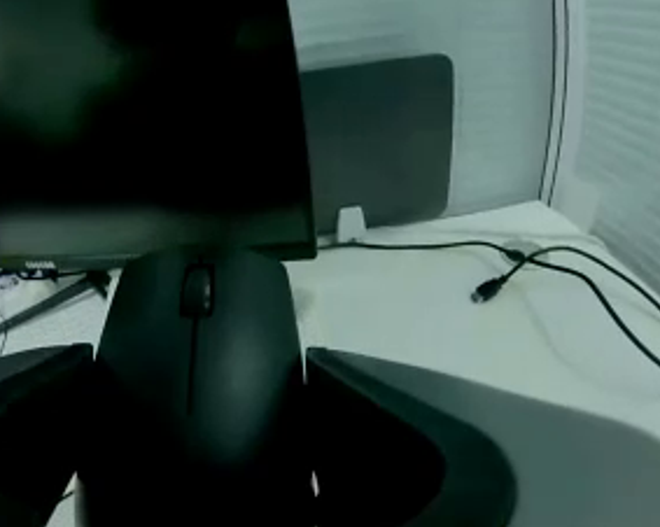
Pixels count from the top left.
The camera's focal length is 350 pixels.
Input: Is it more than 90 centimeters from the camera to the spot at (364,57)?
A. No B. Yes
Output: A
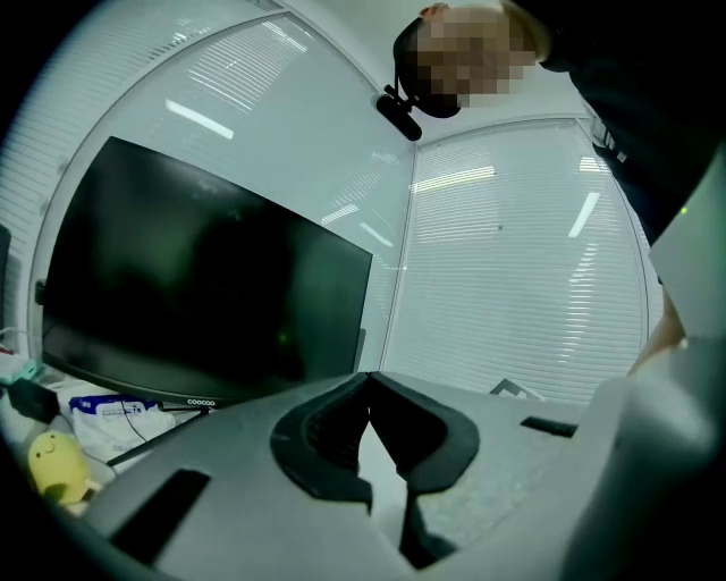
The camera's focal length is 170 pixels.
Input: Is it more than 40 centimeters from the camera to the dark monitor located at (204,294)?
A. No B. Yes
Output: A
